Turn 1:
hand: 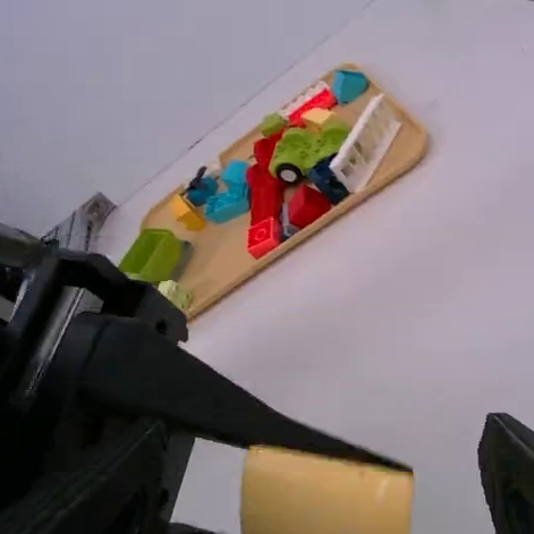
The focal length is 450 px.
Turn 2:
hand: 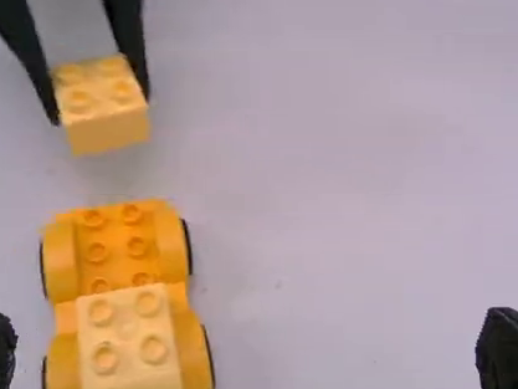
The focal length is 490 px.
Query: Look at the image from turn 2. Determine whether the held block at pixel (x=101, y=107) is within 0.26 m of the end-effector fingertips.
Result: Yes.
